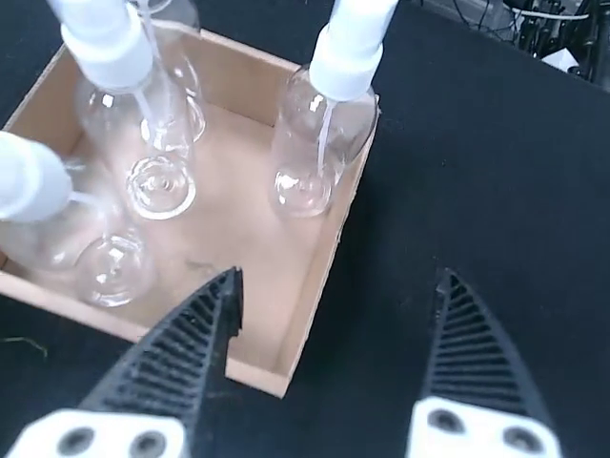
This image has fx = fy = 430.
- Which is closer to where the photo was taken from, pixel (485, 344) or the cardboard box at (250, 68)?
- pixel (485, 344)
